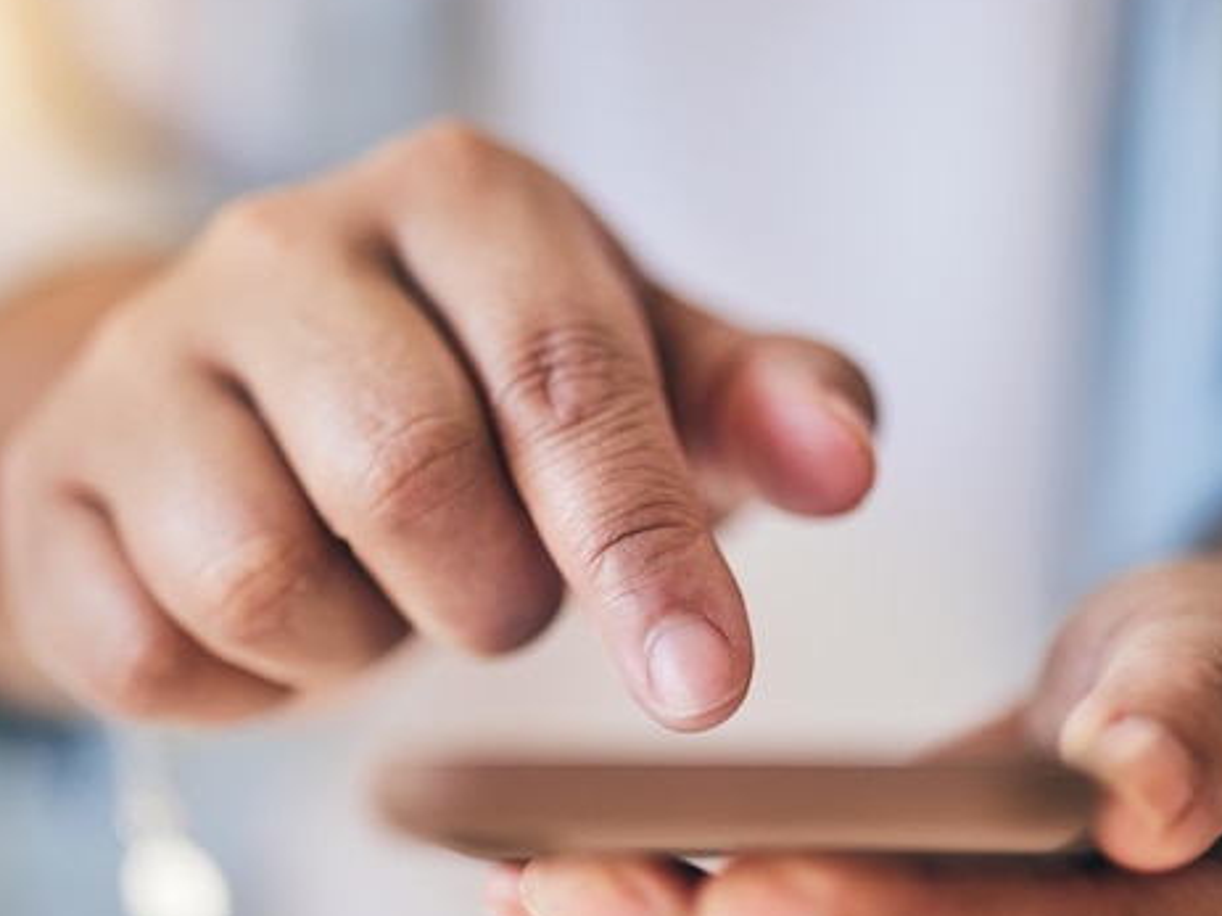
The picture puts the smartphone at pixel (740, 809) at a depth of 25.8 cm.
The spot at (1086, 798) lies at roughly 27.3 cm from the camera.
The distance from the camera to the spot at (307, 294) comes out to 35.4 cm.
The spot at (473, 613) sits 34.7 cm from the camera.
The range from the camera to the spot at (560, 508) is 33.0 cm.
